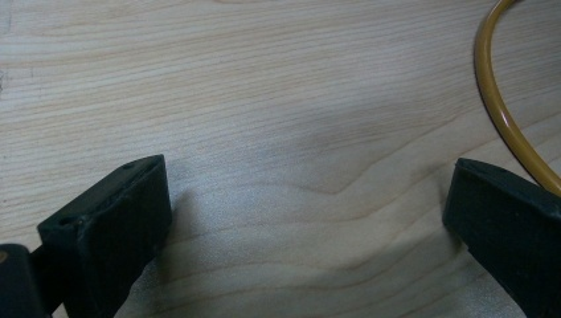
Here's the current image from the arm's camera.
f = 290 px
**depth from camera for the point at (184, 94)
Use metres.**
0.150

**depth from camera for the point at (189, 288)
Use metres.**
0.119

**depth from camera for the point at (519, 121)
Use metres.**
0.152

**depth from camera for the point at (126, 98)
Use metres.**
0.148

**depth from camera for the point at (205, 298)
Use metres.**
0.118

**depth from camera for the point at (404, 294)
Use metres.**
0.121

